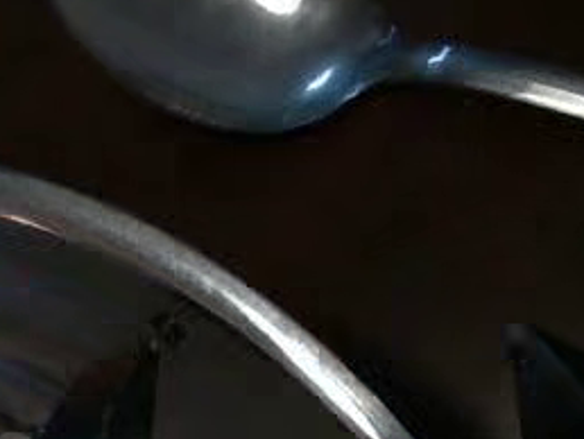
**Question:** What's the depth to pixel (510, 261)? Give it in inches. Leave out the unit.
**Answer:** 6.0

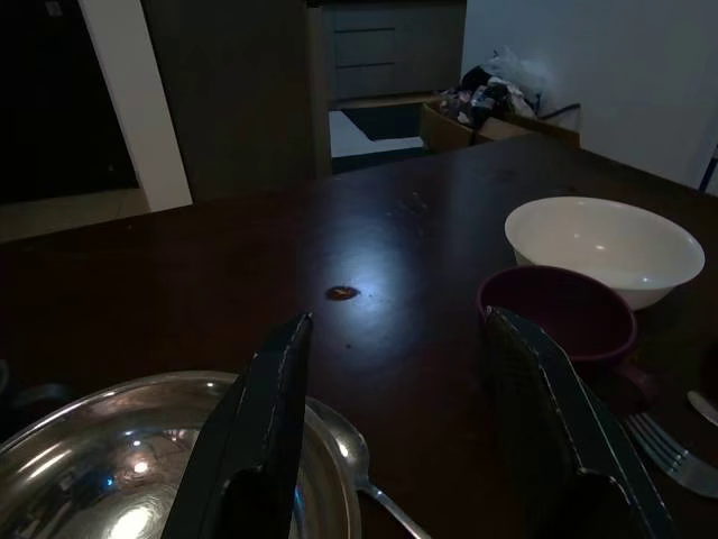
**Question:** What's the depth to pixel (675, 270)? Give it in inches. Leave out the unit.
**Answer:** 14.9

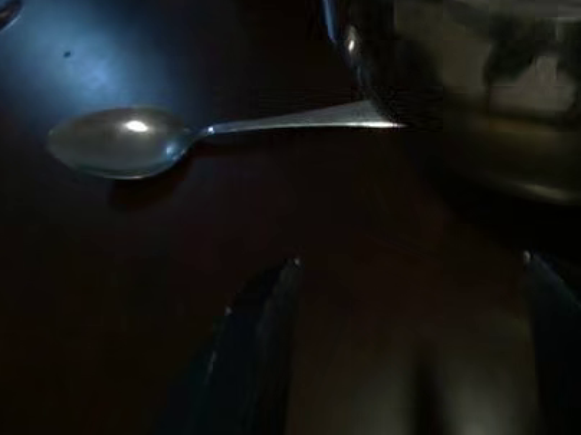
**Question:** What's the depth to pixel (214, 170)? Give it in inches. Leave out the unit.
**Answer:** 11.2

